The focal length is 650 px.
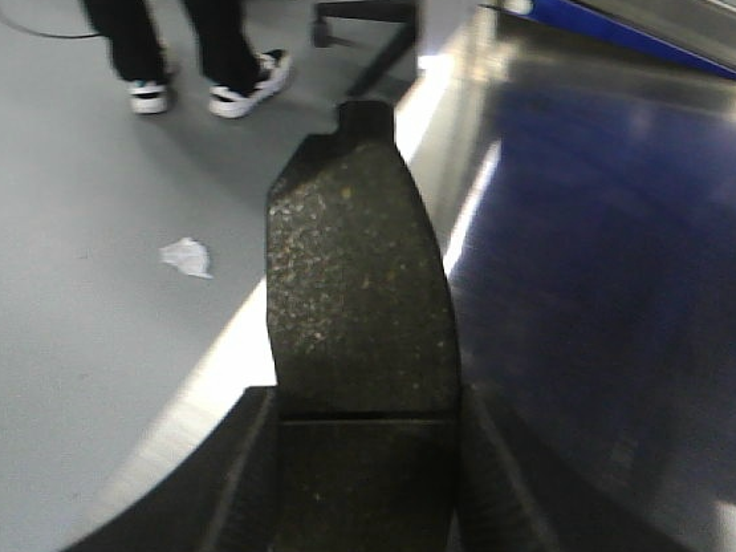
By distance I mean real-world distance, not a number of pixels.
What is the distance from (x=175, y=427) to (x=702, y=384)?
0.275m

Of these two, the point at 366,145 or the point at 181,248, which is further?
the point at 181,248

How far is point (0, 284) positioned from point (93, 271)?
193 millimetres

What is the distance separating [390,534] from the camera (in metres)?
0.117

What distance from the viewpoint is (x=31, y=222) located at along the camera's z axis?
1.508 m

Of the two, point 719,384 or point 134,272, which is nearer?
point 719,384

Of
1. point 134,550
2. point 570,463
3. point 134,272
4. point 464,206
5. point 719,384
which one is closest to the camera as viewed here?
point 134,550

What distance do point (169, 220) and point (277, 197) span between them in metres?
1.456

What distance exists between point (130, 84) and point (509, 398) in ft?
5.192

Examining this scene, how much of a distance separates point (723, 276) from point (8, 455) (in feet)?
3.995

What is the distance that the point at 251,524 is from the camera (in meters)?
0.073

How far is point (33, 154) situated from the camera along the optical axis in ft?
5.361

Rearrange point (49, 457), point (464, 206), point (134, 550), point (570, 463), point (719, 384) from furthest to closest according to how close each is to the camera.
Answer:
point (49, 457), point (464, 206), point (719, 384), point (570, 463), point (134, 550)

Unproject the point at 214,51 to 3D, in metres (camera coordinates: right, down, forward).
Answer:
(-0.363, -0.531, 1.545)

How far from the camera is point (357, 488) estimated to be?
0.382ft

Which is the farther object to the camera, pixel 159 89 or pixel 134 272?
pixel 159 89

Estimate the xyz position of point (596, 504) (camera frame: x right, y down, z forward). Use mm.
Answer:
(27, 27, 79)

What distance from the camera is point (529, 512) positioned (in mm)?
77

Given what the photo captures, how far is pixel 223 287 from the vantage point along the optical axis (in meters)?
1.391

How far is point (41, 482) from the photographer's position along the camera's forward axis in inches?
45.71

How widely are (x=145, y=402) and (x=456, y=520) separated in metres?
1.255

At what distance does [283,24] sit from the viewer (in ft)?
6.401

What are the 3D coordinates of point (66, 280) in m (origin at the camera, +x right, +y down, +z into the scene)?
(-0.645, 0.010, 1.410)
